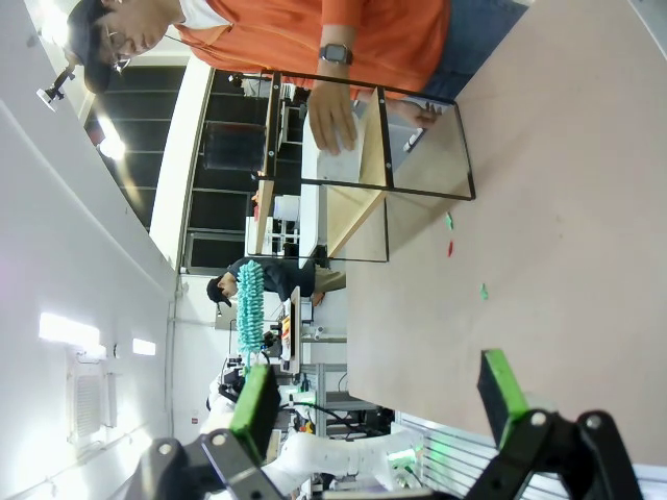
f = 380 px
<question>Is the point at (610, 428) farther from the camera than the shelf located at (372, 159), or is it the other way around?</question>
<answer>The shelf located at (372, 159)</answer>
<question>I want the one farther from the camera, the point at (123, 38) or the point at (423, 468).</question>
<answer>The point at (423, 468)</answer>
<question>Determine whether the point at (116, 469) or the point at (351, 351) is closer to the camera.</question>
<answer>The point at (351, 351)</answer>
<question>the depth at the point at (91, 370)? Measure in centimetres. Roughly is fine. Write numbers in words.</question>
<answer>Two hundred ninety centimetres</answer>
